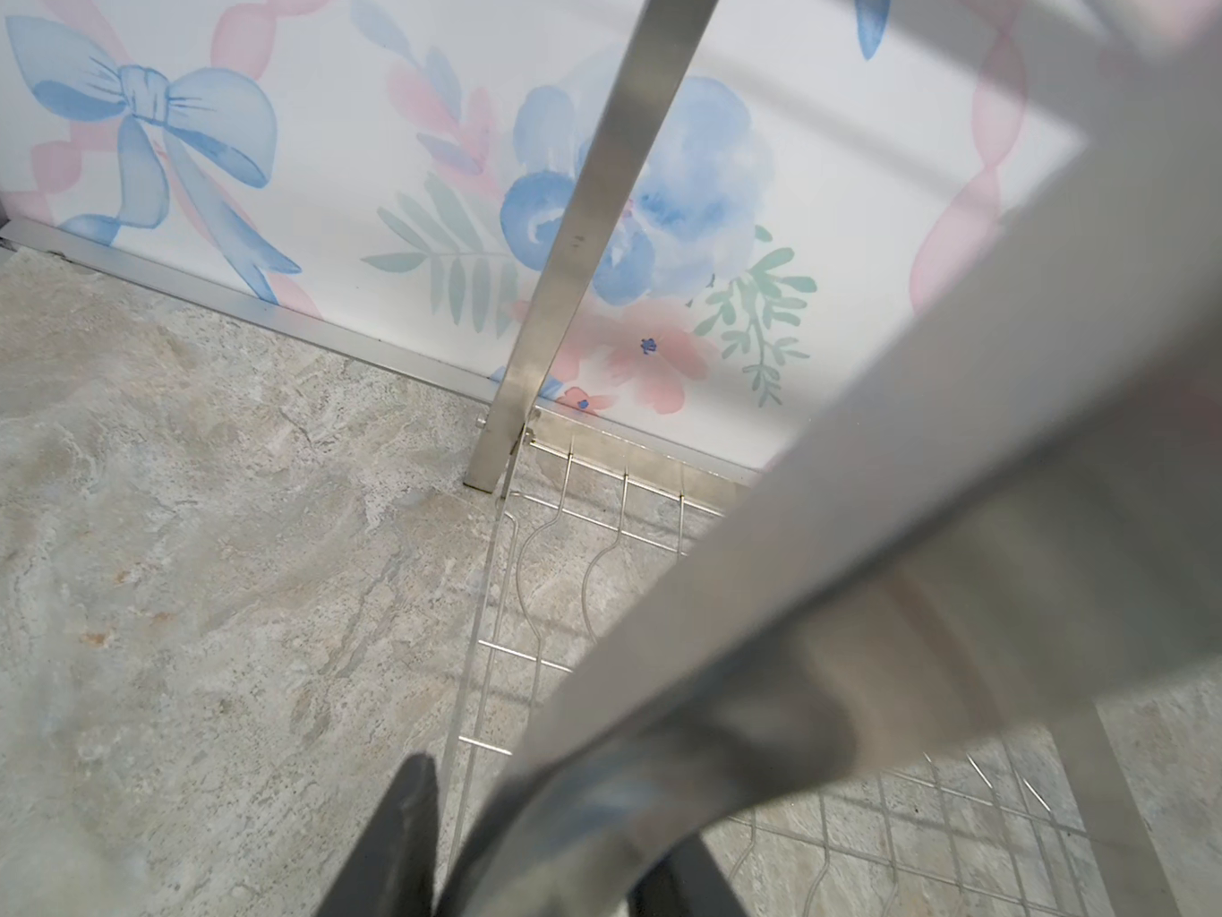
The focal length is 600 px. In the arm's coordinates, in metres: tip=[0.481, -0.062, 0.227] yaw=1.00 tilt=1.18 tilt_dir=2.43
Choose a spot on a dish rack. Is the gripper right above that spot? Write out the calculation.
Dish rack: pixel (935, 860)
Spot straight below the gripper: (532, 791)
Error right in the picture ≈ 0.312 m
Error up in the picture ≈ 0.022 m, ignoring height (the point only appears below the landing spot because of the viewpoint)
Picture right, in the arm's axes = (cos(yaw), sin(yaw)) = (cos(1.00), sin(1.00)) = (0.540, 0.841)
Picture up, in the arm's axes = (-sin(yaw), cos(yaw)) = (-0.841, 0.540)
Move = error right · picture right + error up · picture up = 0.312 · (0.540, 0.841) + 0.022 · (-0.841, 0.540) = (0.150, 0.274) m
New position = tip + move = (0.481, -0.062) + (0.150, 0.274) = (0.631, 0.212) m
Distance to move = √(0.150² + 0.274²) = 0.312 m
Lined up (within 0.02 m)? 0.312 ≥ 0.02, so no
